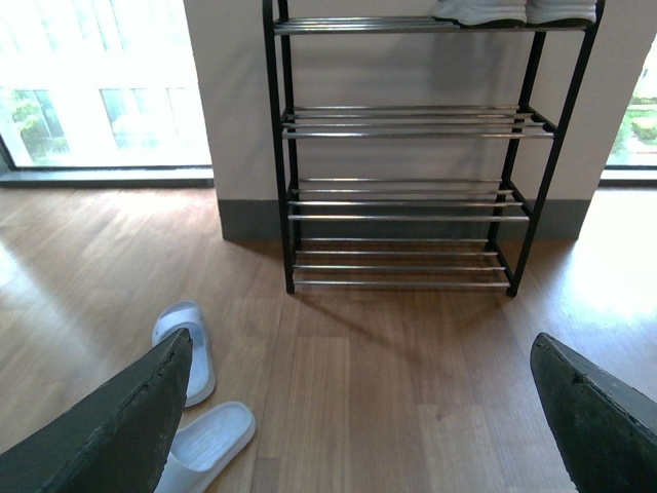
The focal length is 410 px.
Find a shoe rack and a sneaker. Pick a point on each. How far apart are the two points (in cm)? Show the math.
Shoe rack: at (418, 264), depth: about 96.6 cm
Sneaker: at (546, 15), depth: about 54.5 cm
Gap across the image: about 35.8 cm
Depth gap = 96.6 - 54.5 = 42.1 cm
Distance = sqrt(gap across the image^2 + depth gap^2) = sqrt(35.8^2 + 42.1^2) = 55.3 cm
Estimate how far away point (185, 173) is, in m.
1.355
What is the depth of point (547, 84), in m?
0.803
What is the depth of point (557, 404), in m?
0.086
